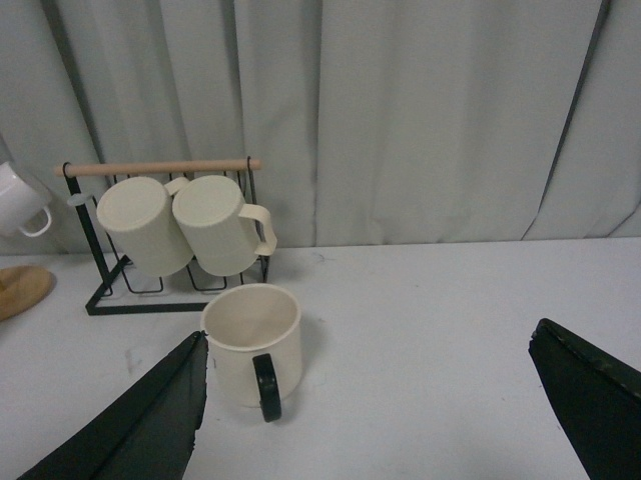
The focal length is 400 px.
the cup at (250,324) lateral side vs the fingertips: left
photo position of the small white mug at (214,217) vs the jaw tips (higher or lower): higher
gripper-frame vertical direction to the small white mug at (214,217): down
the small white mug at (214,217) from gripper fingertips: 13.1 in
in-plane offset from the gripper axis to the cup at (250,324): 3.4 in to the left; 8.9 in down
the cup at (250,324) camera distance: 17.3 in
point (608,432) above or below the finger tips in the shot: below
